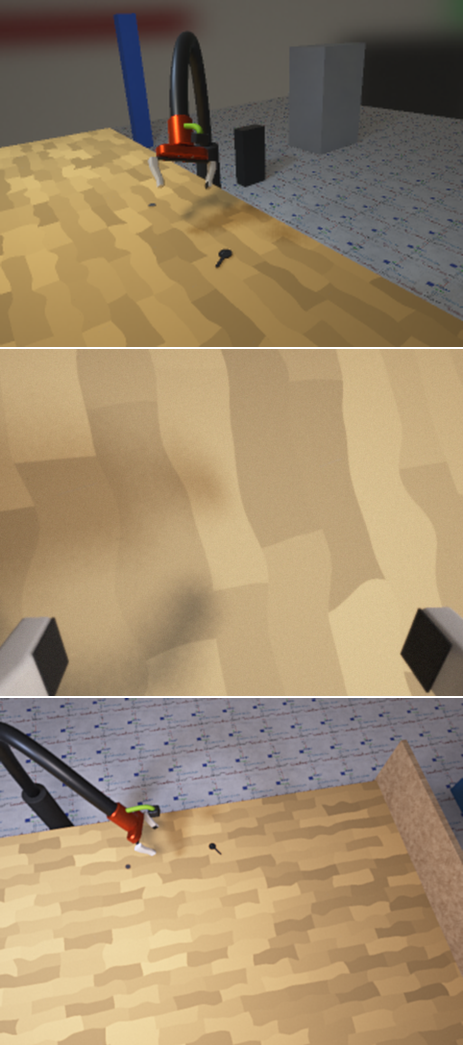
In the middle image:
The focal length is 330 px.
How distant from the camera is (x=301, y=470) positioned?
0.213 m

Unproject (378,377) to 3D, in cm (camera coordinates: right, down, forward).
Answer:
(10.5, -10.4, 25.2)

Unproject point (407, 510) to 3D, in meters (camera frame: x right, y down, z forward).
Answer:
(0.119, -0.007, 0.237)

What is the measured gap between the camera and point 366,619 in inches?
8.20

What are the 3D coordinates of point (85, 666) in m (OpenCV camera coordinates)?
(-0.070, 0.069, 0.148)

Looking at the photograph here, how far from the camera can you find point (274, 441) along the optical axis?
0.690ft

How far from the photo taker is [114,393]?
179 millimetres

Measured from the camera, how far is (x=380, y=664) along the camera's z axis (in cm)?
20.6

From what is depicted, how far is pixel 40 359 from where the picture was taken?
168 millimetres

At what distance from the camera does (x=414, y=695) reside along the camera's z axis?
21.0cm

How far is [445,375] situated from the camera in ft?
0.911

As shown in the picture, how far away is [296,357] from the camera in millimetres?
230
